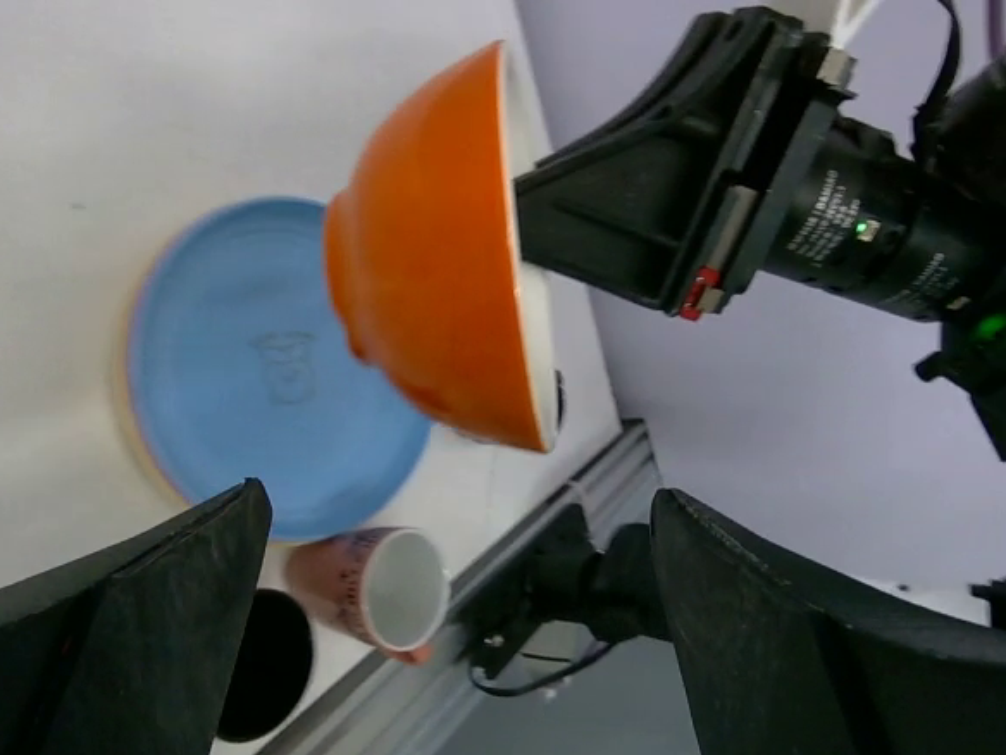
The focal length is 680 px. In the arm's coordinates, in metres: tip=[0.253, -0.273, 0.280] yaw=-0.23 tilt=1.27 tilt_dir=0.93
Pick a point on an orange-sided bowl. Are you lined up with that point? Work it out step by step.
Orange-sided bowl: at (441, 305)
Spot straight below the gripper: (20, 517)
Offset right in the picture ≈ 0.001 m
Offset up in the picture ≈ 0.047 m
Picture right, in the arm's axes = (cos(yaw), sin(yaw)) = (cos(-0.23), sin(-0.23)) = (0.974, -0.228)
Picture up, in the arm's axes = (-sin(yaw), cos(yaw)) = (0.228, 0.974)
Move = offset right × picture right + offset up × picture up = 0.001 × (0.974, -0.228) + 0.047 × (0.228, 0.974) = (0.012, 0.046) m
Target = tip + move = (0.253, -0.273) + (0.012, 0.046) = (0.265, -0.227) m
Length of the move = √(0.012² + 0.046²) = 0.048 m
Lined up (within 0.02 m)? 0.048 ≥ 0.02, so no
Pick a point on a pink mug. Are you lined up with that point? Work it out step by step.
Pink mug: at (350, 593)
Spot straight below the gripper: (20, 517)
Offset right in the picture ≈ 0.136 m
Offset up in the picture ≈ -0.036 m
Picture right, in the arm's axes = (cos(yaw), sin(yaw)) = (cos(-0.23), sin(-0.23)) = (0.974, -0.228)
Picture up, in the arm's axes = (-sin(yaw), cos(yaw)) = (0.228, 0.974)
Move = offset right × picture right + offset up × picture up = 0.136 × (0.974, -0.228) + (-0.036) × (0.228, 0.974) = (0.124, -0.066) m
Target = tip + move = (0.253, -0.273) + (0.124, -0.066) = (0.377, -0.339) m
Length of the move = √(0.124² + (-0.066)²) = 0.140 m
Lined up (within 0.02 m)? 0.140 ≥ 0.02, so no
